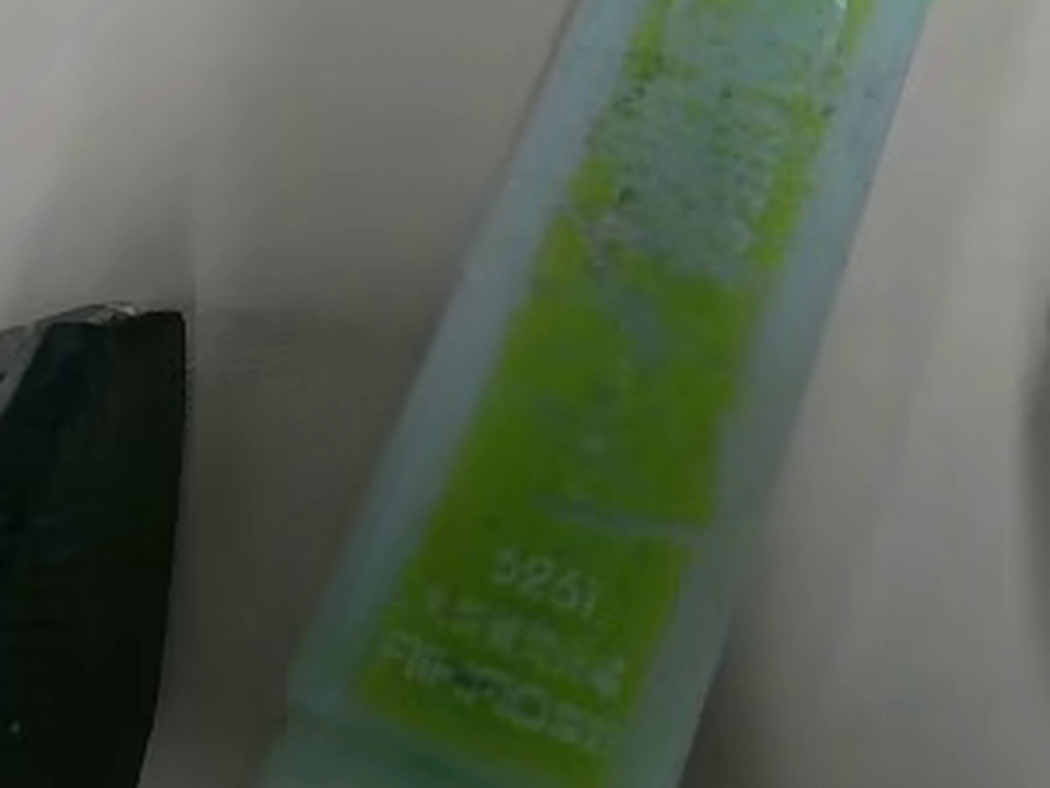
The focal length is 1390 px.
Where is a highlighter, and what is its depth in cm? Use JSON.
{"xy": [750, 75], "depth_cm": 9.4}
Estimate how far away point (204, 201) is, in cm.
10.2
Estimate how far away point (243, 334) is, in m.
0.098
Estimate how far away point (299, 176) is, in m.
0.102
